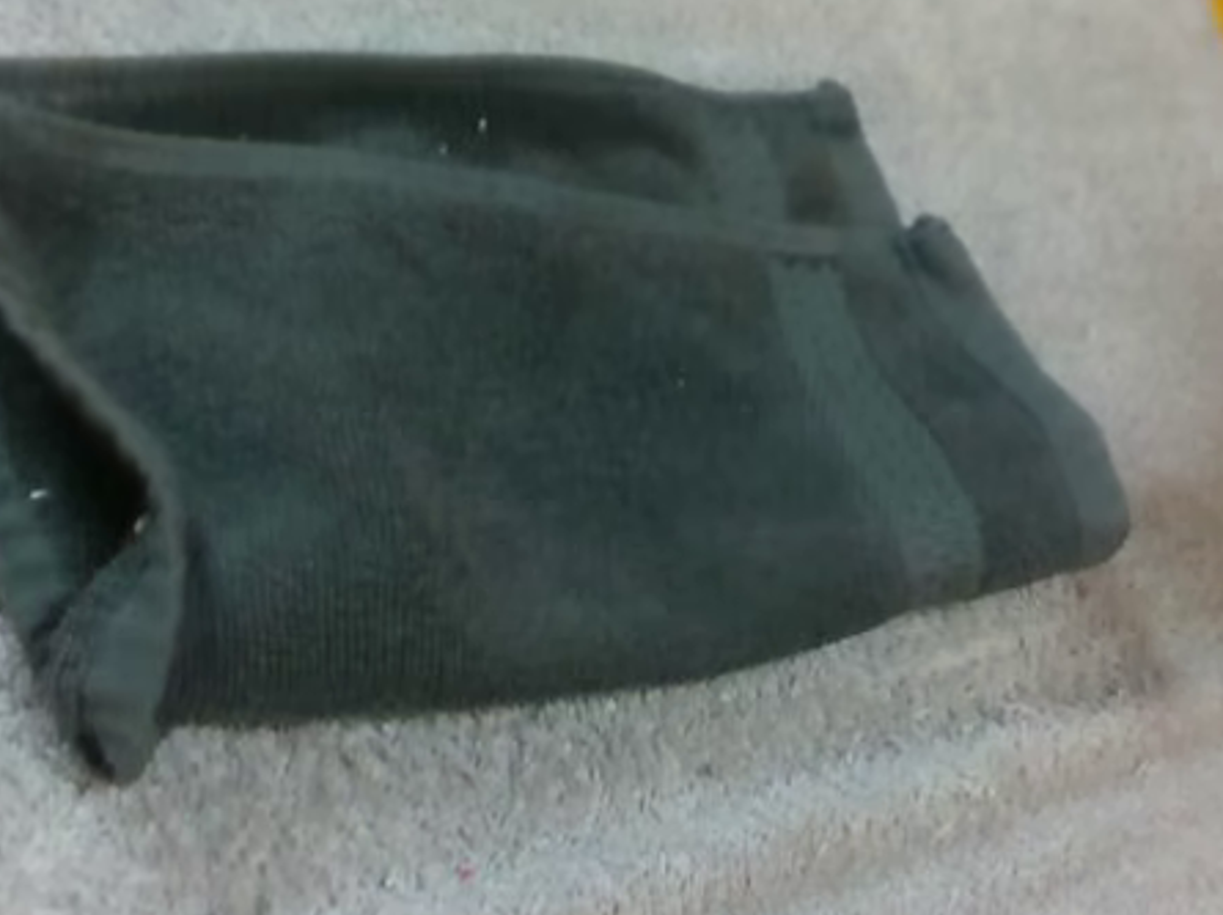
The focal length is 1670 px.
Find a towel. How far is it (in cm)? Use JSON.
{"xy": [342, 383], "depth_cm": 35.7}
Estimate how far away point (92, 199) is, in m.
0.33
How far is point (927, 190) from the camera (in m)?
0.51
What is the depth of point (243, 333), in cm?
34.6
